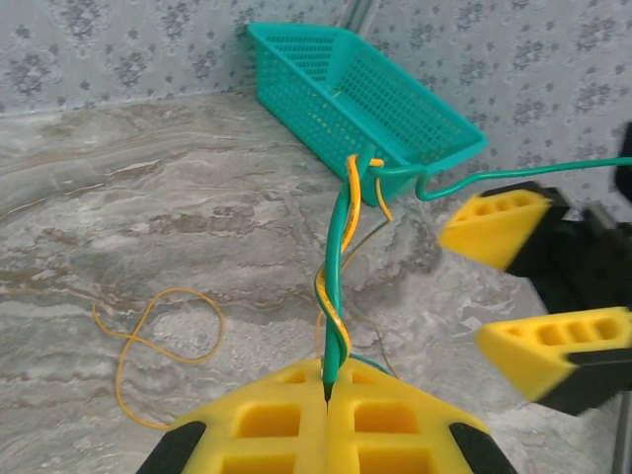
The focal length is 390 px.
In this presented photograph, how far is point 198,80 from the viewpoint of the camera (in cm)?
59.4

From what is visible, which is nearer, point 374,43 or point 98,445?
point 98,445

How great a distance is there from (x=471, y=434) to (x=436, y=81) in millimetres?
738

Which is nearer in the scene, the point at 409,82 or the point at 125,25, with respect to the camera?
the point at 125,25

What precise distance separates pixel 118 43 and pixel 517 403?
62.7 cm

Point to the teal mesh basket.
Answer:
(387, 99)

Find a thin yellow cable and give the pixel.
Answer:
[320, 293]

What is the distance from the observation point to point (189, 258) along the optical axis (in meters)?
0.386

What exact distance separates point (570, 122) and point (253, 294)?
55.3cm

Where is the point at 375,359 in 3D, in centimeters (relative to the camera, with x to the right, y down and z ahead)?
(5.6, 12.4, 39.2)

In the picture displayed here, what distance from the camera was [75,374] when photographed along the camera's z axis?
0.923ft

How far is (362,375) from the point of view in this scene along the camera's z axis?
81mm

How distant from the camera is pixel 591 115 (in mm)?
575

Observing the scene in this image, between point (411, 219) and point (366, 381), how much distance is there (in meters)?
0.521

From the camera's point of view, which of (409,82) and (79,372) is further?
(409,82)

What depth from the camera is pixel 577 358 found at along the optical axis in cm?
16.0

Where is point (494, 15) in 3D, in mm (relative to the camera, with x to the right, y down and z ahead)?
(275, -353, 608)

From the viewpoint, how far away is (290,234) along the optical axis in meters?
0.463

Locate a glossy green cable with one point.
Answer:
(339, 232)

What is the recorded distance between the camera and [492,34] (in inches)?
24.38
